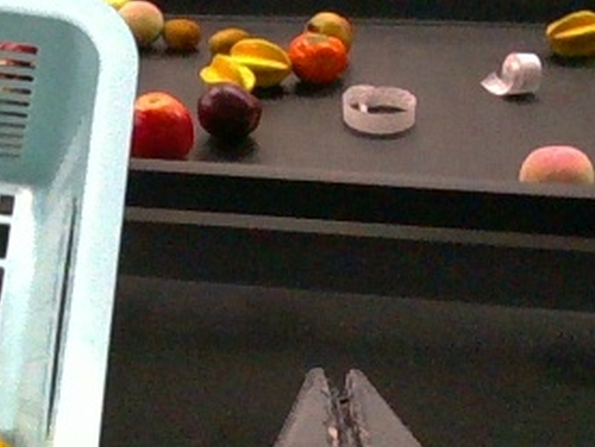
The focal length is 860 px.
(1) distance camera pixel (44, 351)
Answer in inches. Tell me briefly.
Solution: Roughly 18.3 inches from the viewpoint.
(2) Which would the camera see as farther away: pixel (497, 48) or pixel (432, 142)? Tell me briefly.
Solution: Pixel (497, 48) is the more distant one.
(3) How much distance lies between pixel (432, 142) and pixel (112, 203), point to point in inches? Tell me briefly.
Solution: Around 31.6 inches, point to point.
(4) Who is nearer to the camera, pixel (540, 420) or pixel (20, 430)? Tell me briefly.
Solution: Pixel (20, 430) is closer to the camera.
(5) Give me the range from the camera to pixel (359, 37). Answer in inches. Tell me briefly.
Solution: About 55.3 inches from the camera.
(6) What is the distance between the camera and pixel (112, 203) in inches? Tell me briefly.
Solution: 13.6 inches, roughly.
